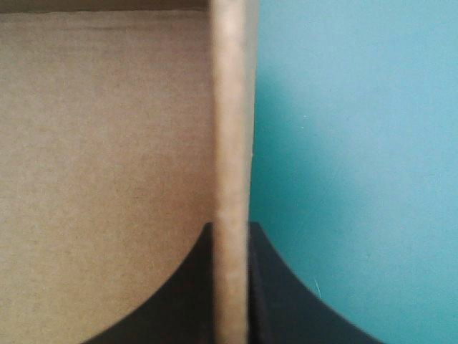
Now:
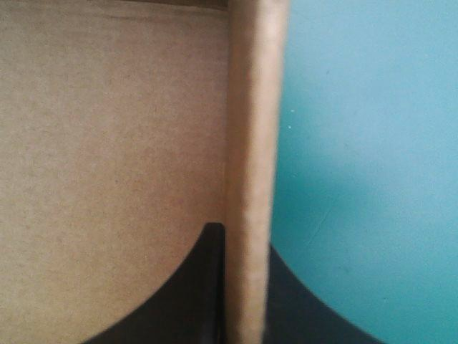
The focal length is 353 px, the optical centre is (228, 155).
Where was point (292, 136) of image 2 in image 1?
[305, 134]
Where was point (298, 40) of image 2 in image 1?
[311, 69]
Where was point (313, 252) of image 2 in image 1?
[319, 218]
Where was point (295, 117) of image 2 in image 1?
[308, 121]
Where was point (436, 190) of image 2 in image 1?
[407, 174]
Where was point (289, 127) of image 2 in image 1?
[303, 127]
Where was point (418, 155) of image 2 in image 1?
[394, 149]
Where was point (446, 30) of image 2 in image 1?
[411, 65]
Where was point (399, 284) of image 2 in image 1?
[381, 243]
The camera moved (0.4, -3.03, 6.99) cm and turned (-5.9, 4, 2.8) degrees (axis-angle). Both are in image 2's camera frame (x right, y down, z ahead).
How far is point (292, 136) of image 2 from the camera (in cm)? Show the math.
Match in image 1: (305, 134)
Lens distortion: small
Without the rotation = (305, 134) rotated by (5.9, -4, -2.8) degrees = (278, 95)
Shift in y = 95 - 136 = -41 px
Pixels from centre = 95 - 155 = -60 px
Depth = (focal length * move down - pixels from centre * move ahead) / shift = (353 * (-3.03) - (-60) * 6.99) / (-41) = (-1069.59 - (-419.4)) / (-41) = -650.19 / (-41) = 15.9 cm
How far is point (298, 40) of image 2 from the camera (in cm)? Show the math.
Match in image 1: (311, 69)
Lens distortion: small
Without the rotation = (311, 69) rotated by (5.9, -4, -2.8) degrees = (282, 27)
Shift in x = 282 - 298 = -16 px
Pixels from centre = 282 - 228 = 54 px
Depth = (focal length * move right - pixels from centre * move ahead) / shift = (353 * 0.4 - 54 * 6.99) / (-16) = (141.2 - 377.46) / (-16) = -236.26 / (-16) = 14.8 cm
